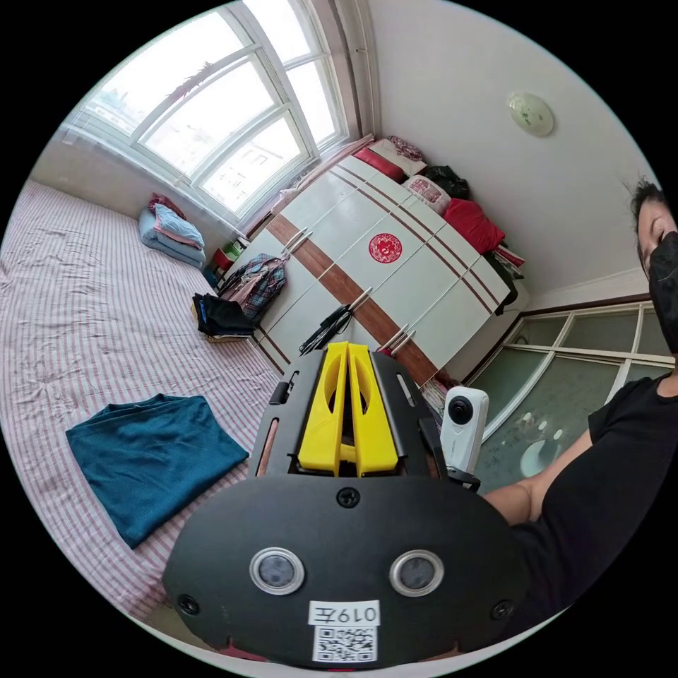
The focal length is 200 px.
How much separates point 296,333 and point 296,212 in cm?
151.1

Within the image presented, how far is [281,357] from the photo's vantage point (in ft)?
7.03

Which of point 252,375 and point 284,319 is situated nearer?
point 252,375

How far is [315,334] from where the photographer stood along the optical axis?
203.9cm

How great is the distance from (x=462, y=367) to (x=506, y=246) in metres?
1.76

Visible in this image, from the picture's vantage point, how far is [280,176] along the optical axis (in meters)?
2.21

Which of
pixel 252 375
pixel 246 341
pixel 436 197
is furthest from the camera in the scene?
pixel 436 197

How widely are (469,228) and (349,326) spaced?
1796mm

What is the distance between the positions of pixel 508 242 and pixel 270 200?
11.018ft

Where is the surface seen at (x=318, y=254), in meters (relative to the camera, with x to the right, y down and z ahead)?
(-0.271, -0.995, 2.070)

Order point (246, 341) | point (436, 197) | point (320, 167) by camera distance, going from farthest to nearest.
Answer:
1. point (320, 167)
2. point (436, 197)
3. point (246, 341)

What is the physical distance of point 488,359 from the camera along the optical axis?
7.764ft

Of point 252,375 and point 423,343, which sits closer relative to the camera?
point 252,375

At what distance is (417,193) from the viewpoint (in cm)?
186.8

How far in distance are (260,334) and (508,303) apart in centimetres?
301.2

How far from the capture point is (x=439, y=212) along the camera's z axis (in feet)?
6.10

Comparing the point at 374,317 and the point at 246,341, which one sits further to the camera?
the point at 374,317

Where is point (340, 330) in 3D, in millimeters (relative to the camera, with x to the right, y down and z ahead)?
(-25, -143, 2017)

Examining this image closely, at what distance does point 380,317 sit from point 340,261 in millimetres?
738

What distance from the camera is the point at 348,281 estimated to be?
2.03m

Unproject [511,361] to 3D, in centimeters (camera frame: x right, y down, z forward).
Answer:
(221.5, 22.5, 203.3)

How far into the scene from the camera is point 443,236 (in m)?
1.85

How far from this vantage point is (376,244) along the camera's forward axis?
6.454 ft
